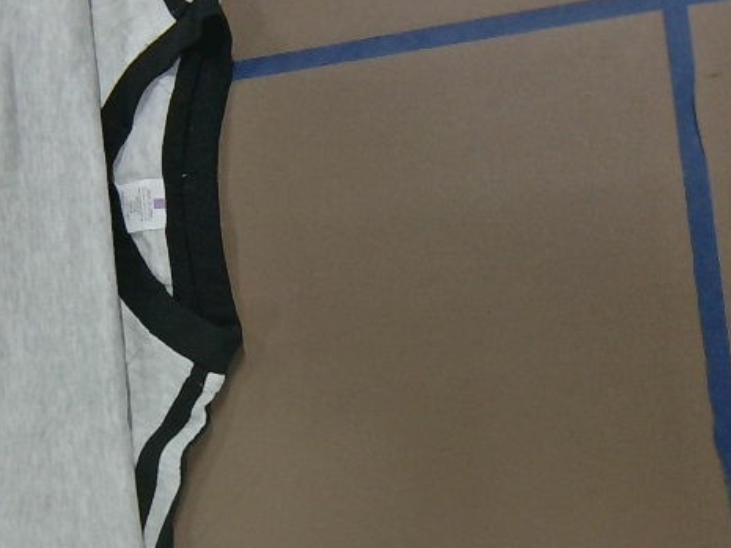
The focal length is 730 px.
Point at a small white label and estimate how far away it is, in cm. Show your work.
Pixel: (143, 201)
Endpoints: (140, 181), (145, 229)
Span in pixels = √((145 - 140)² + (229 - 181)²) = 48 px
Actual span ≈ 2.5 cm
Distance from the camera = focal length × actual span / span in pixels = 730 × 2.5 / 48 = 38.0 cm
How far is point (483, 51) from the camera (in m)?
0.33
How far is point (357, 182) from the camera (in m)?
0.34
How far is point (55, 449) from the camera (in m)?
0.35
